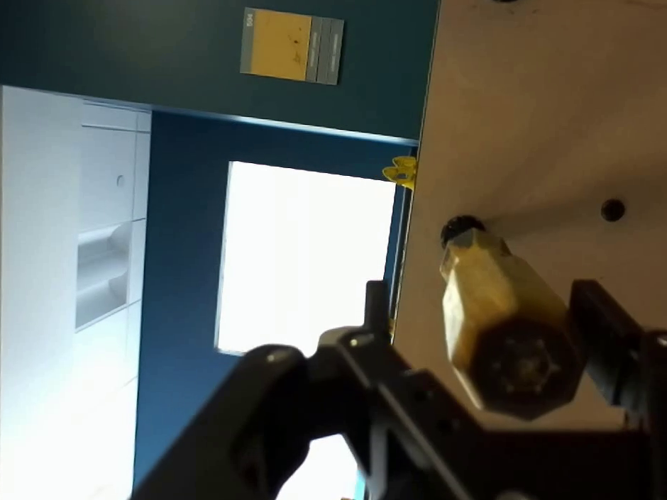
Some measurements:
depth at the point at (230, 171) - 292 centimeters
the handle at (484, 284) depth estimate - 15 centimeters
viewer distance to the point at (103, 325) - 282 centimeters
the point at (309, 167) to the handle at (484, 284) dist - 273 centimeters
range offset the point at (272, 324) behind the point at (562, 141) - 277 centimeters
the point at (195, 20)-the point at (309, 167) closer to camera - the point at (195, 20)
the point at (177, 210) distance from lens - 300 centimeters
